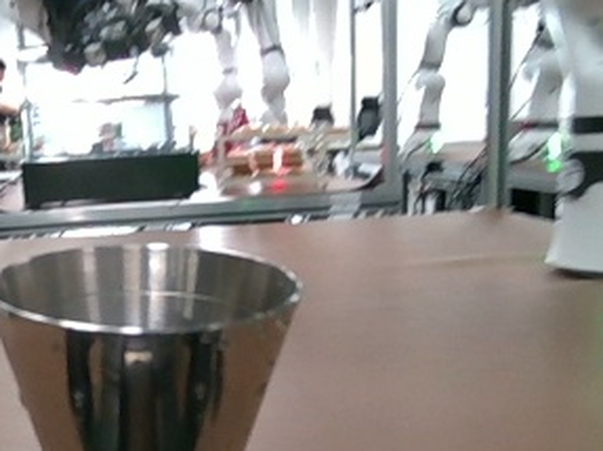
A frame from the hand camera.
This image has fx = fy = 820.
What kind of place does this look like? A robotics lab or workshop
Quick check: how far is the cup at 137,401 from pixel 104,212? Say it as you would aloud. two thousand fifty-nine millimetres
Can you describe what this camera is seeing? A shiny metal cup stands on a brown tabletop in the foreground. Behind it are metal frames, several white robot arms and a cluttered, brightly lit work area. Part of a white robot also shows at the right edge.
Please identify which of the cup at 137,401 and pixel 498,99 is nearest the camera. the cup at 137,401
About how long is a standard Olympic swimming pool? A standard Olympic swimming pool is 50 metres long.
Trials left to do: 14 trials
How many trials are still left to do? 14 trials
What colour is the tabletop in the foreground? Brown
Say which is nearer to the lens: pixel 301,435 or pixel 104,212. pixel 301,435
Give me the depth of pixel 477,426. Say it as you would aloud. five hundred thirty-nine millimetres
